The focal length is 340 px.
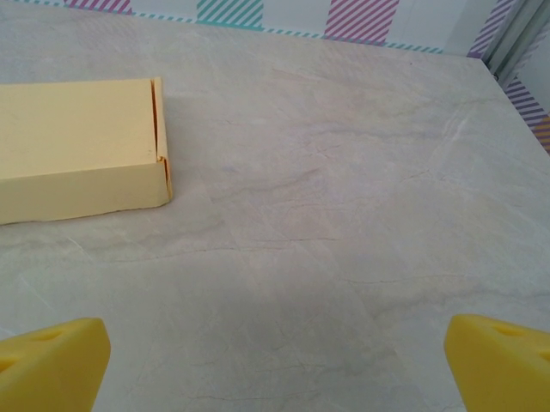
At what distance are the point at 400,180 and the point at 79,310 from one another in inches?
10.09

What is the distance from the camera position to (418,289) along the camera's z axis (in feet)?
0.742

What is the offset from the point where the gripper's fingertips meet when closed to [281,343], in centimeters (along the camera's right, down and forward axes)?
(0.5, 4.4, 10.2)

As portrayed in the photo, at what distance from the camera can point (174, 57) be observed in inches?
14.71

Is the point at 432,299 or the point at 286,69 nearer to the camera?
the point at 432,299

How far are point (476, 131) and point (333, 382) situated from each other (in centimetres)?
29.9

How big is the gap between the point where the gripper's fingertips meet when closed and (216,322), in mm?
115

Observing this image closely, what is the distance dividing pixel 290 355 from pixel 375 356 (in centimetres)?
5.1

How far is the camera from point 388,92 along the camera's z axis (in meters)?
0.377

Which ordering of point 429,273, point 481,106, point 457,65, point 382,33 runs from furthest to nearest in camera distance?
point 382,33, point 457,65, point 481,106, point 429,273

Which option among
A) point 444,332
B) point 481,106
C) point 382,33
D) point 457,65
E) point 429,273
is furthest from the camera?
point 382,33

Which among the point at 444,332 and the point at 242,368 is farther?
the point at 444,332

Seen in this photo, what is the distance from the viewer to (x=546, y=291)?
236 mm

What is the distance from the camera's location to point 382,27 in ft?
1.513

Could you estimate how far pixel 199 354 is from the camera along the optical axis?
0.186m

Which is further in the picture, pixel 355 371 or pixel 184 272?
pixel 184 272

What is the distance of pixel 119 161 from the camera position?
21.0 cm

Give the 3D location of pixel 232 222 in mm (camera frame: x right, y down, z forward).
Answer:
(-28, 11, 243)

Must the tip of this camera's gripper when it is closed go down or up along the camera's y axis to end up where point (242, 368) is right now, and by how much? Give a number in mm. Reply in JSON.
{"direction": "down", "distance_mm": 53}

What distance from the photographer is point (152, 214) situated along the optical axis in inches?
9.47

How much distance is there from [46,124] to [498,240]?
1.112 ft

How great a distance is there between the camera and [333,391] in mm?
181

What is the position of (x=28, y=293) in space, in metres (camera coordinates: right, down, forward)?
(-0.142, 0.051, 0.196)

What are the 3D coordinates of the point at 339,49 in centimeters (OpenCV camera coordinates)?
(8.7, -20.1, 42.8)

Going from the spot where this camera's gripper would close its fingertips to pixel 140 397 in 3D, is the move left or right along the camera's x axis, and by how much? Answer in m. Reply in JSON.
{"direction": "left", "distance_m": 0.068}

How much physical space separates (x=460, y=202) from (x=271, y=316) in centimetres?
19.0

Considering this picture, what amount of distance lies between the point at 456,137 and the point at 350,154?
0.403 ft
